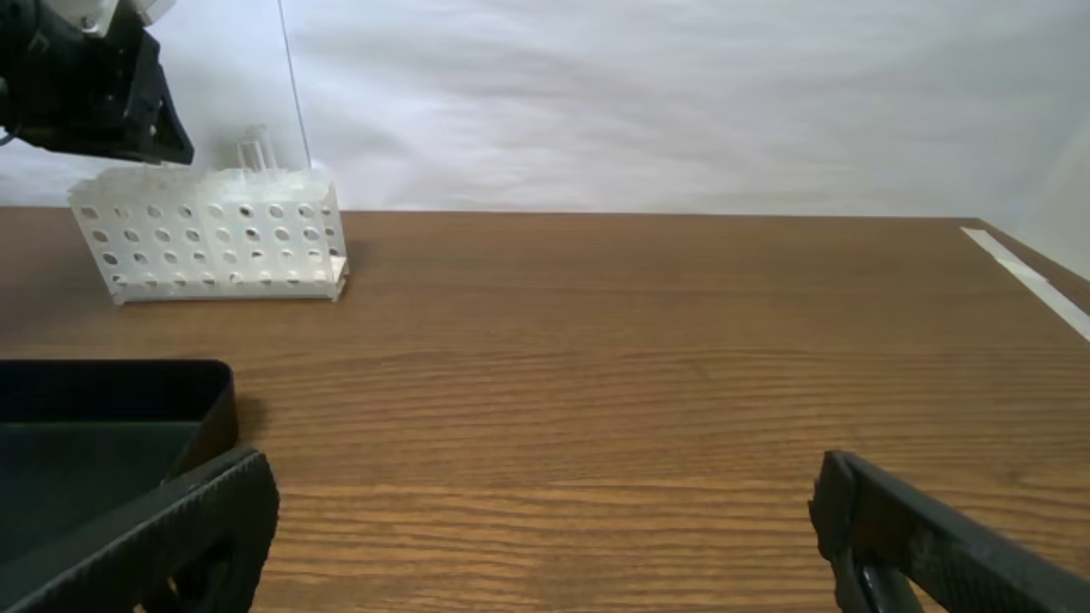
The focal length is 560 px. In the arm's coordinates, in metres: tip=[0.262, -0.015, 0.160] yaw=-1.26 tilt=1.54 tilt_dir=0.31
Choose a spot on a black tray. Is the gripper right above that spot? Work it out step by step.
Black tray: at (114, 424)
Spot straight below the gripper: below the image
Gap right in the image ≈ -0.257 m
Gap up in the image ≈ 0.178 m
Image right, in the arm's axes = (cos(yaw), sin(yaw)) = (cos(-1.26), sin(-1.26)) = (0.306, -0.952)
Image up, in the arm's axes = (-sin(yaw), cos(yaw)) = (0.952, 0.306)
Move = gap right * image right + gap up * image up = -0.257 * (0.306, -0.952) + 0.178 * (0.952, 0.306) = (0.091, 0.299) m
Goal = tip + move = (0.262, -0.015) + (0.091, 0.299) = (0.353, 0.284) m
Length of the move = sqrt(0.091^2 + 0.299^2) = 0.313 m
Lined up (within 0.02 m)? 0.313 >= 0.02, so no
